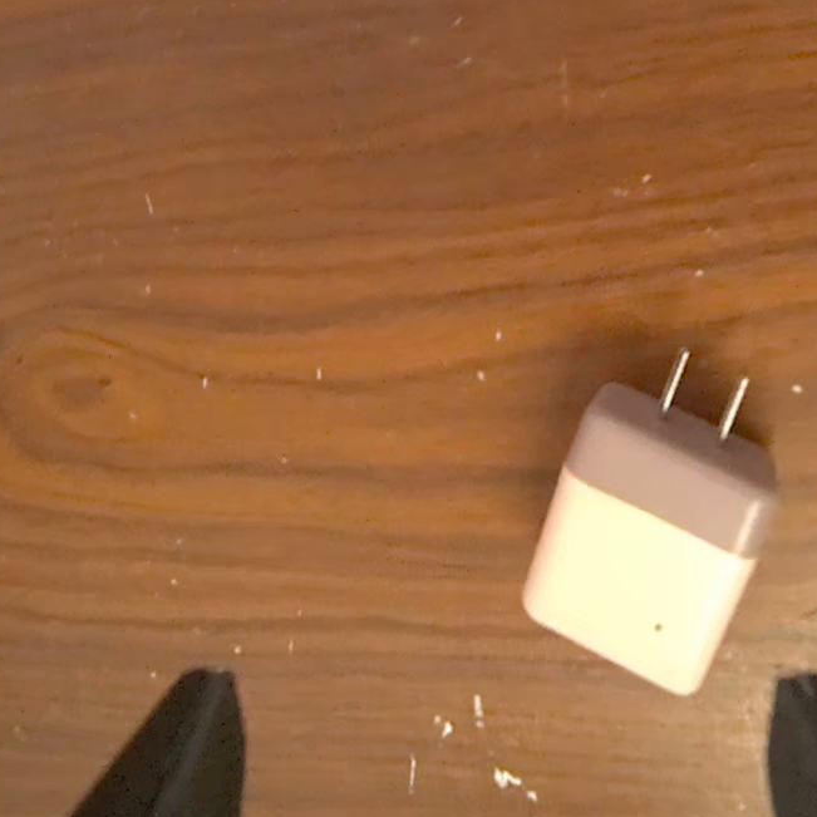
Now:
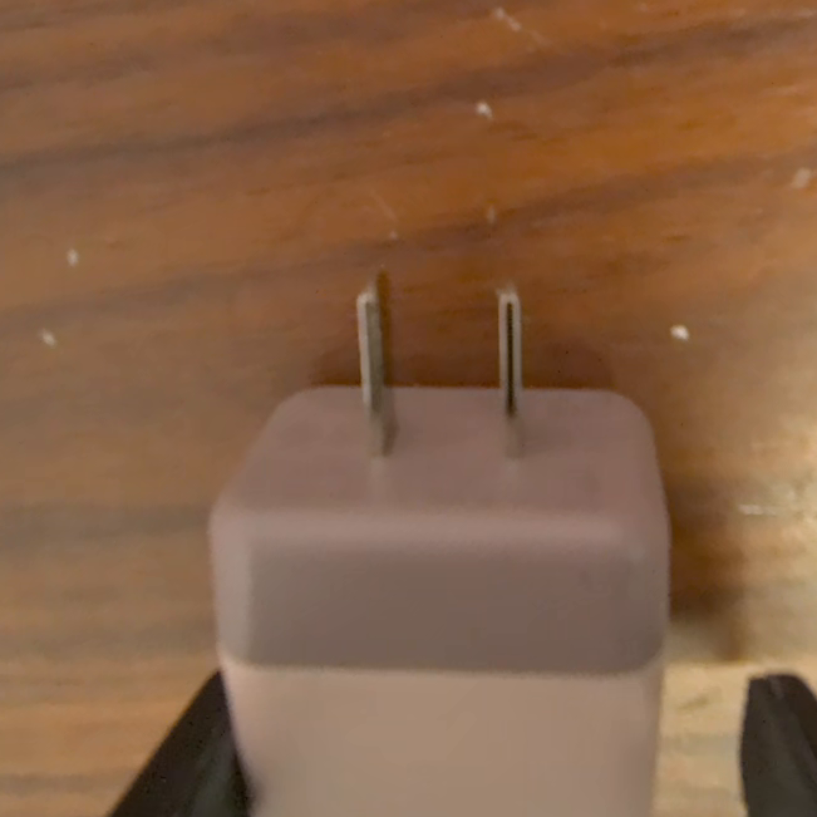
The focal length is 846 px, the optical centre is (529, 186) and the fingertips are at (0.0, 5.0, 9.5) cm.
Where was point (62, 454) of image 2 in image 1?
[477, 436]
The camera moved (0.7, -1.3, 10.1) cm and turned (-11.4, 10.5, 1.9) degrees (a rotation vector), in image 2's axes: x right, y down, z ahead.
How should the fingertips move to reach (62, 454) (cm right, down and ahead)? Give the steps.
Same point in image 1: (477, 436)
Lens distortion: small
Without the rotation = (477, 436) rotated by (11.4, -10.5, -1.9) degrees = (328, 269)
Shift in x = 328 - 62 = 266 px
Pixels from centre = 328 - 529 = -201 px
Depth = (focal length * move right - pixels from centre * move ahead) / shift = (846 * 0.7 - (-201) * 10.1) / 266 = (592.2 - (-2030.1)) / 266 = 2622.3 / 266 = 9.9 cm
Right of the camera ~ -5.5 cm
Down from the camera ~ 2.9 cm
Offset = (right, down, depth) - fingertips = (-5.5, 2.9, 9.9) - (0.0, 5.0, 9.5) = (-5.5, -2.1, 0.4) cm
Between the fingers? no
